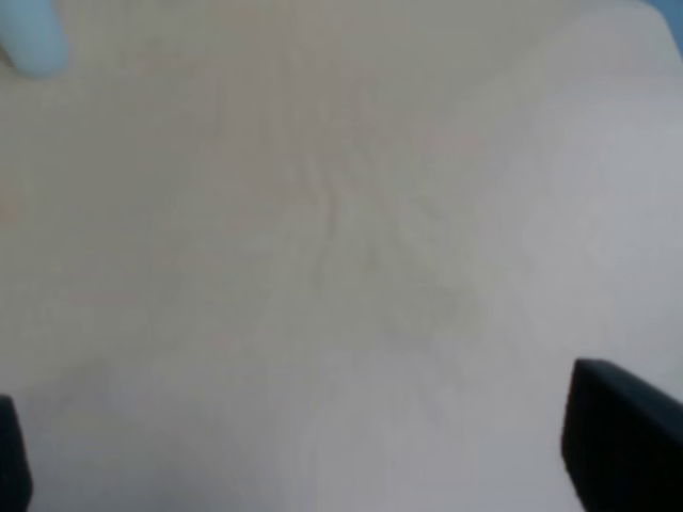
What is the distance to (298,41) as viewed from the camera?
565mm

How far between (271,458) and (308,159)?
0.736 feet

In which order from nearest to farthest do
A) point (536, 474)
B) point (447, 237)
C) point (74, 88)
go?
point (536, 474) < point (447, 237) < point (74, 88)

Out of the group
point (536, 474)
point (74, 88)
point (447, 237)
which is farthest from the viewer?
point (74, 88)

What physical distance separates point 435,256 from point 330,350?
0.10 m

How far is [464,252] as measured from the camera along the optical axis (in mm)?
438

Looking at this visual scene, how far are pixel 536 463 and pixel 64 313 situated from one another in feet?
0.98

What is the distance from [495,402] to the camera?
37.9 cm

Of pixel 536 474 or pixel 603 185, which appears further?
pixel 603 185

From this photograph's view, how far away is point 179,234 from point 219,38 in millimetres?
210

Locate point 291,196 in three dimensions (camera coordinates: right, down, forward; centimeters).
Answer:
(-4.0, -5.2, 46.8)

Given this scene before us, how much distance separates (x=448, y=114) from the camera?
511 mm

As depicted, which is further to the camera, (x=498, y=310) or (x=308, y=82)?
(x=308, y=82)

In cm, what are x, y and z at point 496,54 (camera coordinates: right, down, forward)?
(12.4, -17.9, 54.8)

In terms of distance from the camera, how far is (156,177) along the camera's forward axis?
18.91 inches

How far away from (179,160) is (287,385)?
0.664ft

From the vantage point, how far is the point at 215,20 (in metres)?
0.58

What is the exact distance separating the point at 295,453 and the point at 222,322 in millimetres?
97

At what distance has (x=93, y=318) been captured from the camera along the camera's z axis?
1.362 feet

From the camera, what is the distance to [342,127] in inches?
19.91

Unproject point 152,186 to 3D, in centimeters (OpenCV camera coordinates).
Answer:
(-14.2, -6.0, 47.6)

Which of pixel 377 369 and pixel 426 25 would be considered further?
pixel 426 25

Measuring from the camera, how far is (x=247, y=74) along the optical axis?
1.779 feet
